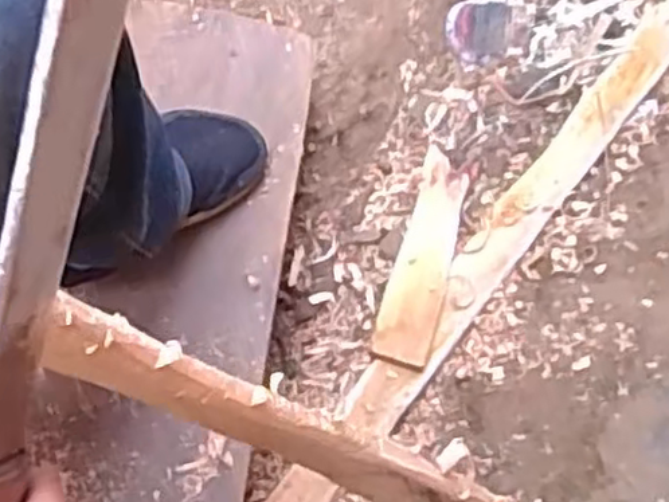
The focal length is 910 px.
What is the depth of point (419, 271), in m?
1.004
